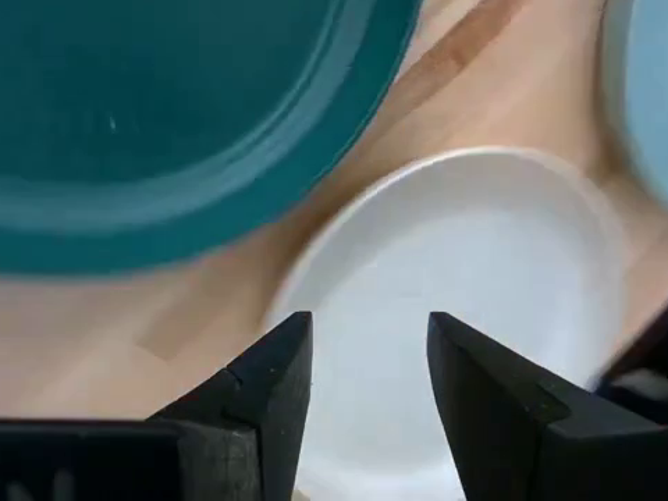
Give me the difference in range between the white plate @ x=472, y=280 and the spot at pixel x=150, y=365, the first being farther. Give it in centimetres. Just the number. 4.4
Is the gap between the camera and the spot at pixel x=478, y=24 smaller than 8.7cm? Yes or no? No.
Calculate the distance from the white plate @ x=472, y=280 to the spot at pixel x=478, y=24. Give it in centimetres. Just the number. 11.6
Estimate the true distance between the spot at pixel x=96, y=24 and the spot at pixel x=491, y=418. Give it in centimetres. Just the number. 15.3
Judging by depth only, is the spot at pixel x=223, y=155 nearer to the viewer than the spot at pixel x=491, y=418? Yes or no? No.
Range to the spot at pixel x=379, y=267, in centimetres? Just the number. 20.4
